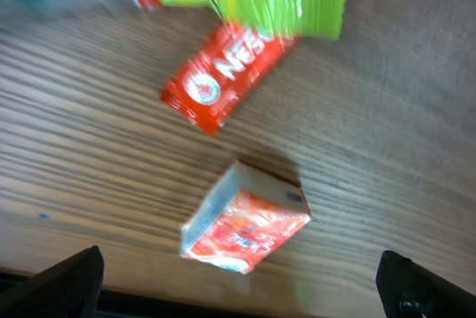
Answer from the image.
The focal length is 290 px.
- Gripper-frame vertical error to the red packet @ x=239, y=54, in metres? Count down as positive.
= -0.061
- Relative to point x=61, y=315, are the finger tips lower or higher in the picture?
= higher
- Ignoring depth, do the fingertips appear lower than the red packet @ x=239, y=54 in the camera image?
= yes
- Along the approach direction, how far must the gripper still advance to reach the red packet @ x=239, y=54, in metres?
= 0.054
